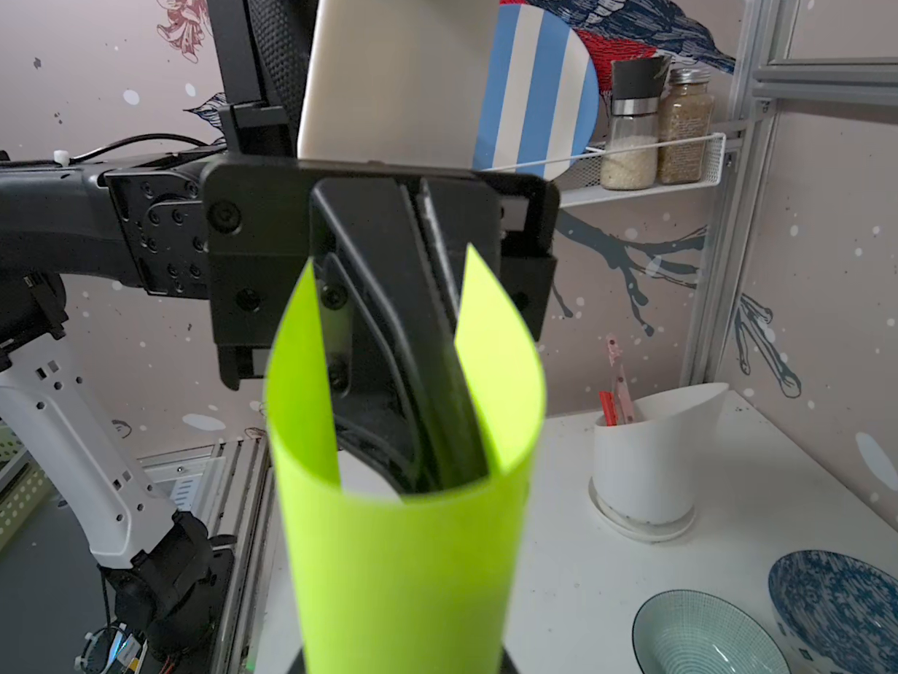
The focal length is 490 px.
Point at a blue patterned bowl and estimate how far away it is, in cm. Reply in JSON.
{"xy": [859, 625], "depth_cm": 44.5}
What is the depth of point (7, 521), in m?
0.68
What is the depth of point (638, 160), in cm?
57.6
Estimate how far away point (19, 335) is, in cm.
36.3
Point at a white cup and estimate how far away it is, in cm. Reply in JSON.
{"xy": [650, 452], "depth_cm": 50.1}
